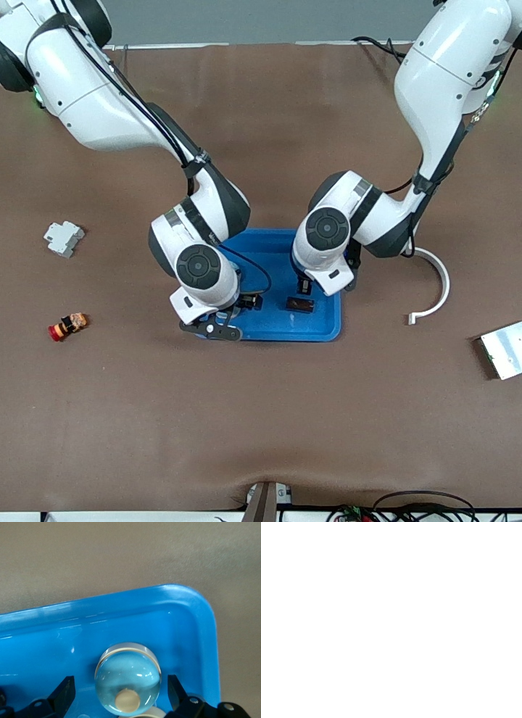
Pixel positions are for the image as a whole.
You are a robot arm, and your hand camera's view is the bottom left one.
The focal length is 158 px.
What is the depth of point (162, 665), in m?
0.16
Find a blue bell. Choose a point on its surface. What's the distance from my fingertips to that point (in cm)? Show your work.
Where the fingertips would meet: pixel (120, 678), depth: about 16.4 cm
Blue bell: pixel (128, 677), depth: about 12.5 cm
Forward = object depth - fingertip depth = 12.5 - 16.4 = -3.9 cm
Right of the fingertips: about 0.9 cm
Down from the fingertips: about -1.5 cm
Total distance = sqrt(forward^2 + right^2 + down^2) = sqrt((-3.9)^2 + 0.9^2 + (-1.5)^2) = 4.3 cm
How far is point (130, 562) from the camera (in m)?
0.14
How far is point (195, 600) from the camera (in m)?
0.11
